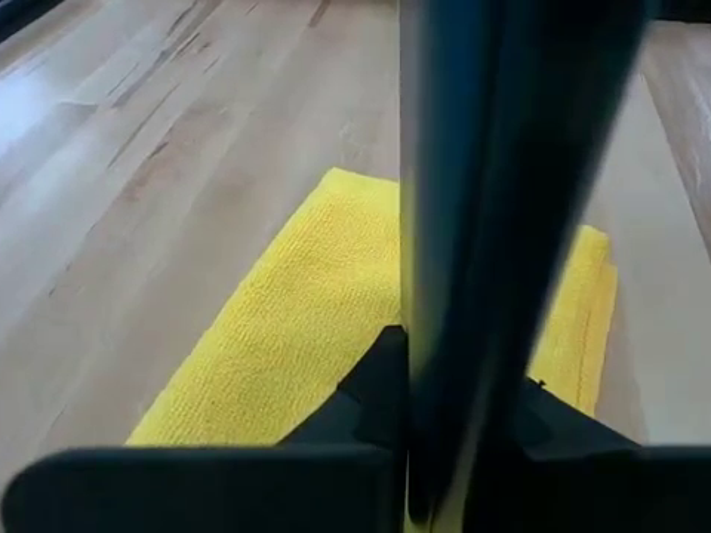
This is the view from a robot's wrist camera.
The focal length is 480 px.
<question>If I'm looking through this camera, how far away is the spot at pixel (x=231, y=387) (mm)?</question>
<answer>191 mm</answer>
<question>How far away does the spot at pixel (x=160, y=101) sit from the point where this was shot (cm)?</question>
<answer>34.0 cm</answer>
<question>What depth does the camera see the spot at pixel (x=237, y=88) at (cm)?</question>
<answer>34.8 cm</answer>
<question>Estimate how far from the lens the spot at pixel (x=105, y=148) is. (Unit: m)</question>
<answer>0.308 m</answer>
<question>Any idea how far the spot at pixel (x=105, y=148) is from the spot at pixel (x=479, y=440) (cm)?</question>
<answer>31.5 cm</answer>
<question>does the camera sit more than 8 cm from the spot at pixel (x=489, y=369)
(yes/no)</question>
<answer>no</answer>
